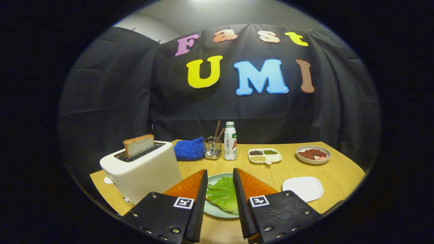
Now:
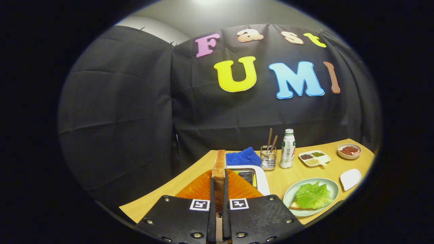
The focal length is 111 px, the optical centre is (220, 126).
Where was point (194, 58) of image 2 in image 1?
[173, 57]
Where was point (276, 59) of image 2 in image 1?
[244, 57]
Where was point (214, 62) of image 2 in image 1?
[188, 60]
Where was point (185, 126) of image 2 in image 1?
[158, 117]
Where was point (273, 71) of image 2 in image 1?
[236, 69]
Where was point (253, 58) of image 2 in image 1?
[221, 57]
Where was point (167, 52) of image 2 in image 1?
[153, 50]
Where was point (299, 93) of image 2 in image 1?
[259, 90]
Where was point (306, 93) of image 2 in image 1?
[266, 90]
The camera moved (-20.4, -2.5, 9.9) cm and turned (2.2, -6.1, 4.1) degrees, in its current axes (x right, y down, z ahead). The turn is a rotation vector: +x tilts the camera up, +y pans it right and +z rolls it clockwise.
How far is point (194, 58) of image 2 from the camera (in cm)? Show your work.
In image 1: (173, 57)
Lens distortion: too large to triangulate
Estimated depth ~ 83.9 cm
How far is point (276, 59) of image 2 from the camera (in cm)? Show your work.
In image 1: (244, 57)
Lens distortion: too large to triangulate
Estimated depth ~ 59.5 cm
